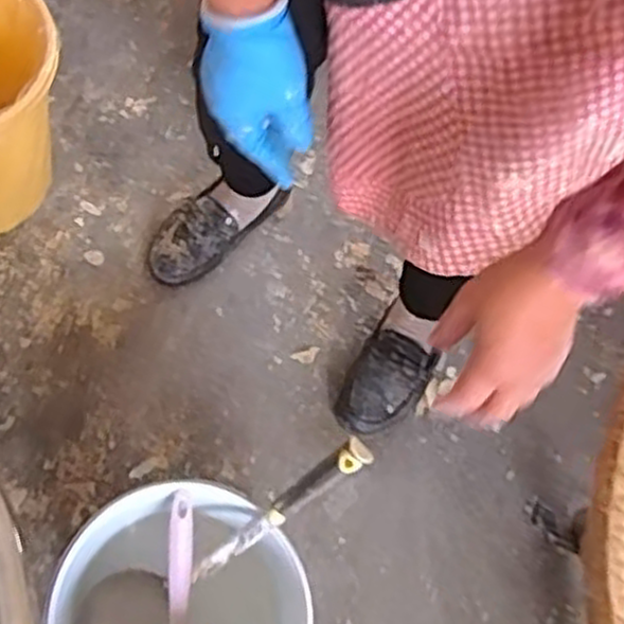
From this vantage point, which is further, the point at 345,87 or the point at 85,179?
the point at 85,179

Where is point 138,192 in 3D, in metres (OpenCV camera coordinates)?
(-0.232, -0.160, 1.044)

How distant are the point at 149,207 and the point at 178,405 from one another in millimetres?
270

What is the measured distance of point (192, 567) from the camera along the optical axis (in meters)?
0.781

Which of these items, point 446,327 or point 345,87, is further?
point 345,87

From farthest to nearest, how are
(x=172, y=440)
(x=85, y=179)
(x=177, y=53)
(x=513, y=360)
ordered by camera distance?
(x=177, y=53) → (x=85, y=179) → (x=172, y=440) → (x=513, y=360)

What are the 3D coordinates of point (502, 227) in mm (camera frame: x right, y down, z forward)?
(157, -71, 669)

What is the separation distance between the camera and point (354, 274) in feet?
3.471

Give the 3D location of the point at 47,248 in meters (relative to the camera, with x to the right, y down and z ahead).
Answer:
(-0.338, -0.081, 0.995)

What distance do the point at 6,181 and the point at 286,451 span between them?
1.464ft

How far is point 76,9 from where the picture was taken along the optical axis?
1.116m

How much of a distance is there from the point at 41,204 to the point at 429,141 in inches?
22.67

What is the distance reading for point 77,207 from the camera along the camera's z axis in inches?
40.22

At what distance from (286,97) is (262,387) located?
0.516 meters

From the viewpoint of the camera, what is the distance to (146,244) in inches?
40.53

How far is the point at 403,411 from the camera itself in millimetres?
967

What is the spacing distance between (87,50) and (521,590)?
88.8cm

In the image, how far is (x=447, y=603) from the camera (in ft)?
3.046

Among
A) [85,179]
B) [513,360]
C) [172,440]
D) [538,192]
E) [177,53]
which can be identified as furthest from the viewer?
[177,53]

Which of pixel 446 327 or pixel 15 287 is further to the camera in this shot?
pixel 15 287

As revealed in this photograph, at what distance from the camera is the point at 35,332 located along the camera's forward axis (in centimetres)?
95.6

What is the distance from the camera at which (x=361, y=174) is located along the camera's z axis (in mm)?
759

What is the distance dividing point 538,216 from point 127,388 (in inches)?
20.49
